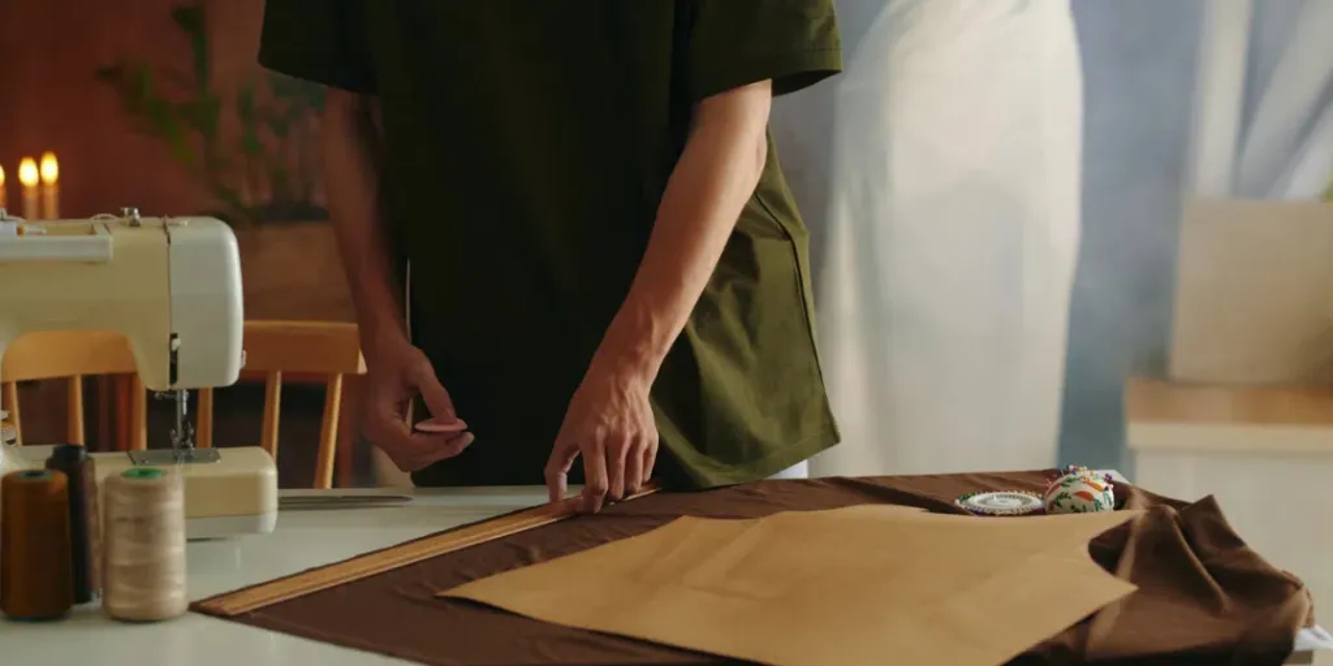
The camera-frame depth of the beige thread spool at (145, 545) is 151cm.
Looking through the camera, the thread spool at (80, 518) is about 154cm away.
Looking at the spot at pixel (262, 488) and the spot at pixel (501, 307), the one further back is the spot at pixel (501, 307).
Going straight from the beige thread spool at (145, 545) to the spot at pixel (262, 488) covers 16cm.
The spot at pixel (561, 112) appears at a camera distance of 196cm.
